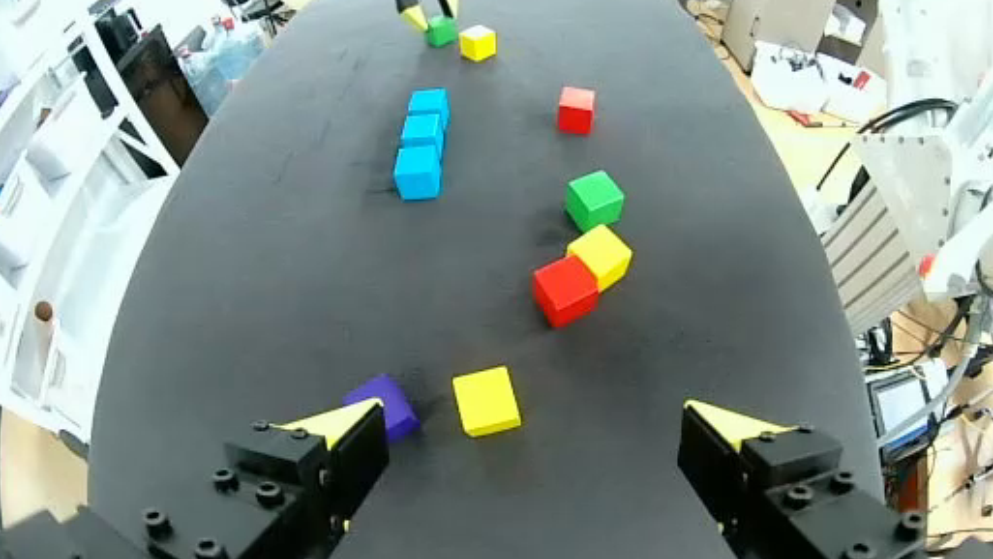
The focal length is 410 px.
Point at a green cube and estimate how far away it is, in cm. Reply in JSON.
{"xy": [593, 196], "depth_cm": 28.2}
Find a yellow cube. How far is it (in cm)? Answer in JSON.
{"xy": [484, 393], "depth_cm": 21.1}
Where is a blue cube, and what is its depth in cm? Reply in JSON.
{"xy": [417, 173], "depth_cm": 29.5}
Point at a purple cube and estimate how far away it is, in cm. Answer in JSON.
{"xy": [399, 414], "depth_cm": 20.3}
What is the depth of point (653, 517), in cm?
19.5
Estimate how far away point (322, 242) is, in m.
0.295
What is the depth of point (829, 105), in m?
1.587
